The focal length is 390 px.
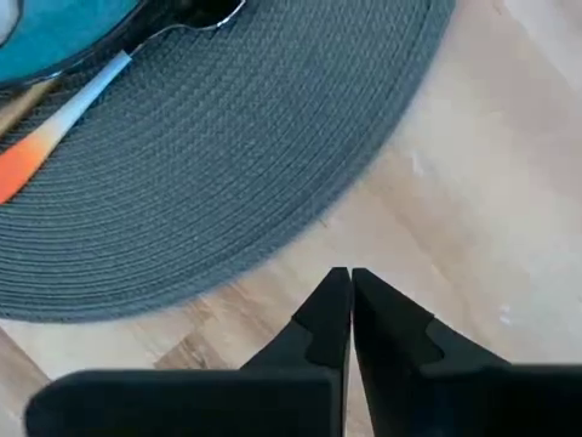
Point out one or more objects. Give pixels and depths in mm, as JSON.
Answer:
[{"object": "orange-handled spoon", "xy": [63, 115], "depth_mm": 180}]

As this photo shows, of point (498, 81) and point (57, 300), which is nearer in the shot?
point (498, 81)

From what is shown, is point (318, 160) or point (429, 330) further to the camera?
point (318, 160)

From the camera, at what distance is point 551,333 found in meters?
0.165

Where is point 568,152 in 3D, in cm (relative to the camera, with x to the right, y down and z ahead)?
(11.4, -2.7, 15.5)

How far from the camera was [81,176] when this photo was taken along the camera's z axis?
0.599ft

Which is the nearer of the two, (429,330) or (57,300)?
(429,330)

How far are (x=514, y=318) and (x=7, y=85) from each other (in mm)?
244

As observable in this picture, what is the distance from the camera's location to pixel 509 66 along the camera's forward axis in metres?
0.154

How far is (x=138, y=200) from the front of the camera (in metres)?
0.180

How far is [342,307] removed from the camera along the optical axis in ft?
0.257

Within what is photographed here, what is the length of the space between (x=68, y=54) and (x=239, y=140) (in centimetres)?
8.1

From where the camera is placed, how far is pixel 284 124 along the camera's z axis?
167 millimetres

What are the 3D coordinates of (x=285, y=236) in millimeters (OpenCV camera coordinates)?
(-2, 8, 175)

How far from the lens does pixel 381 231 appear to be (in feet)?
0.557

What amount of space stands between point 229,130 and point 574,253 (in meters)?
0.156

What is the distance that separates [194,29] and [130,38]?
1.09 inches

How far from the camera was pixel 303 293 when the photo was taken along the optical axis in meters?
0.178
